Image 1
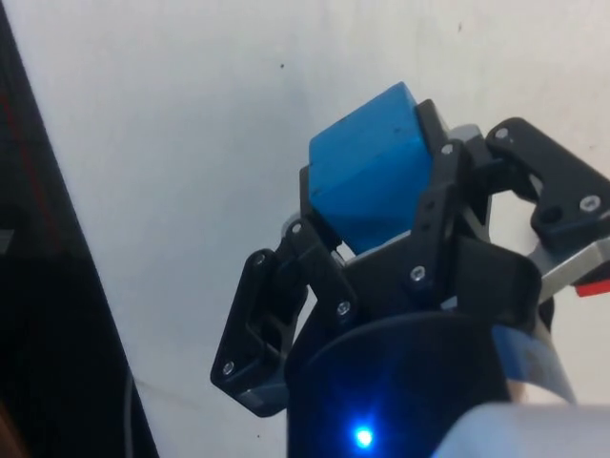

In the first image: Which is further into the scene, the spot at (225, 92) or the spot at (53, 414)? the spot at (53, 414)
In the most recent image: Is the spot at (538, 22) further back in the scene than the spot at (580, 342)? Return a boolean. false
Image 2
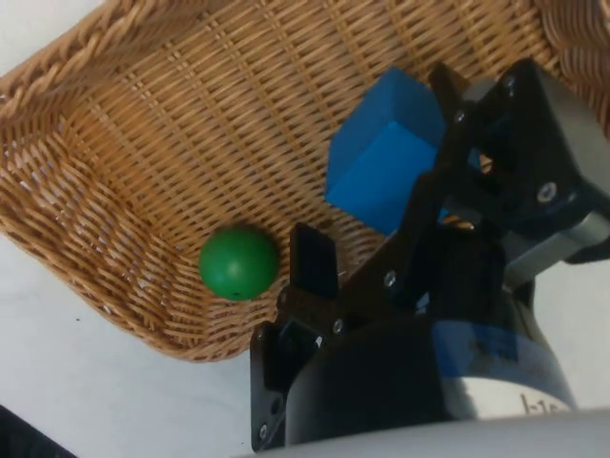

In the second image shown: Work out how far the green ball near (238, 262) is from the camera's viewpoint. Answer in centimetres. 31.2cm
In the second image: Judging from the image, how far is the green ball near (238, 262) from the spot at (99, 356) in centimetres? 21.7cm
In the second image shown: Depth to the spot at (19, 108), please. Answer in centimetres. 25.9cm
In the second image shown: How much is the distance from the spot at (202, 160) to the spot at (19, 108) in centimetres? 9.2cm
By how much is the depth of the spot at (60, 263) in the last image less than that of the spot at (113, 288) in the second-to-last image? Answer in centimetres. 20.7cm
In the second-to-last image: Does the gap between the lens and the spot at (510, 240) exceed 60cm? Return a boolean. false
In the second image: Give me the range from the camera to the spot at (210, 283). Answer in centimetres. 32.1cm
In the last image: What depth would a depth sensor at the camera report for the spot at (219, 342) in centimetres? 35.0cm
